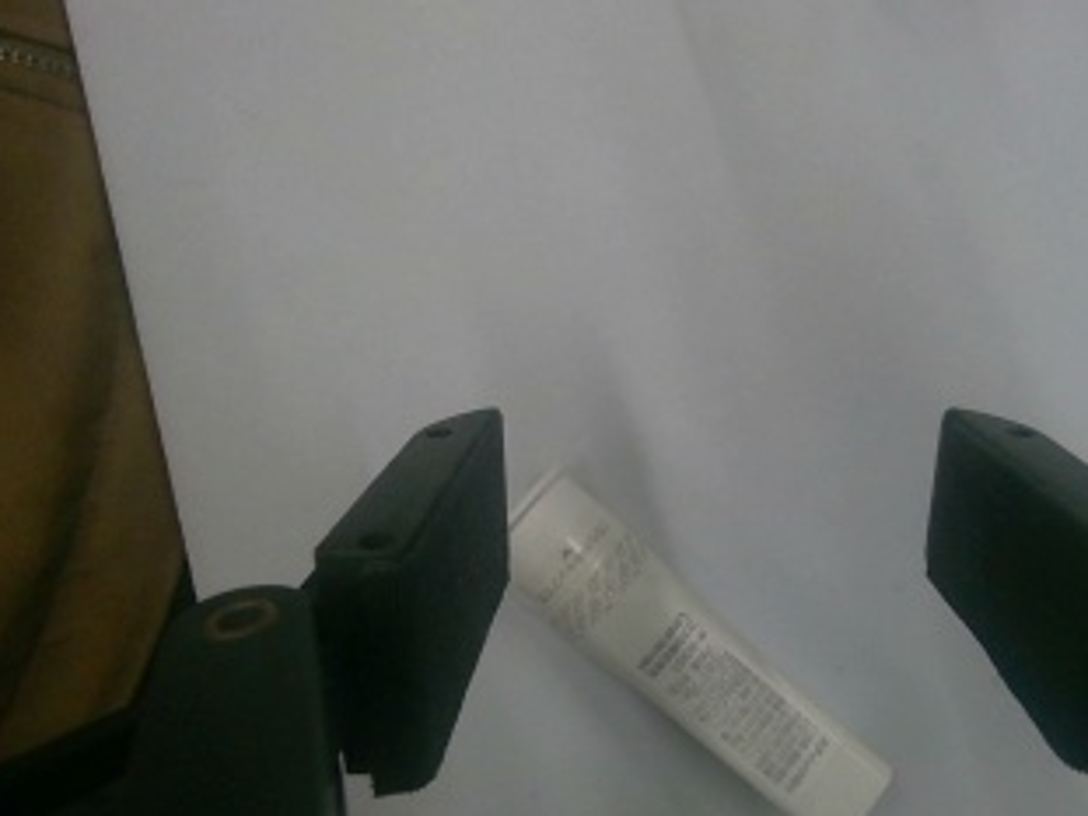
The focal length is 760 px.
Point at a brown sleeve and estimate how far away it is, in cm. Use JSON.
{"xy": [8, 429], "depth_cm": 18.9}
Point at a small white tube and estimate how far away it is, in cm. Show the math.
Position in the image: (687, 663)
Edges: (653, 703), (722, 629)
Size in the image = sqrt((722 - 653)**2 + (703 - 629)**2) = 101 px
True size ~ 1.9 cm
Distance from the camera = focal length * true size / size in the image = 760 * 1.9 / 101 = 14.3 cm
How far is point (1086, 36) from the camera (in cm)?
19.3
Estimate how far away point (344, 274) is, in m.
0.167
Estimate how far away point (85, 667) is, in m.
0.219
